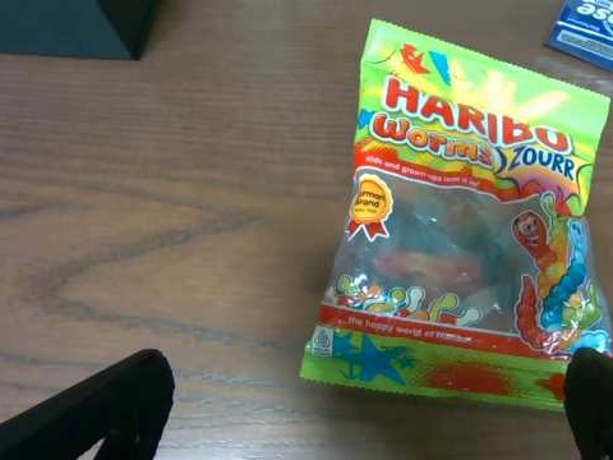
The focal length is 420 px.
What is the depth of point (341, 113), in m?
0.249
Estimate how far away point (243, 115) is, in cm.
24.7
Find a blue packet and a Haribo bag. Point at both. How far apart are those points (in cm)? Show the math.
Blue packet: pixel (611, 33), depth ≈ 25.2 cm
Haribo bag: pixel (462, 308), depth ≈ 17.8 cm
Offset across the image ≈ 18.9 cm
Depth offset = 25.2 − 17.8 = 7.4 cm
Total distance = √(offset across the image² + depth offset²) = √(18.9² + 7.4²) = 20.3 cm
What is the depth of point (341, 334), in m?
0.180
